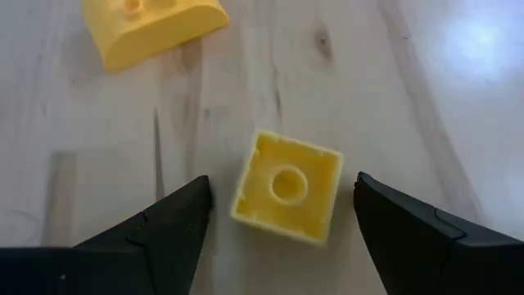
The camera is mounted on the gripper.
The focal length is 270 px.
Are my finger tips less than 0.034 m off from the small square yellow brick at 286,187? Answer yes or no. yes
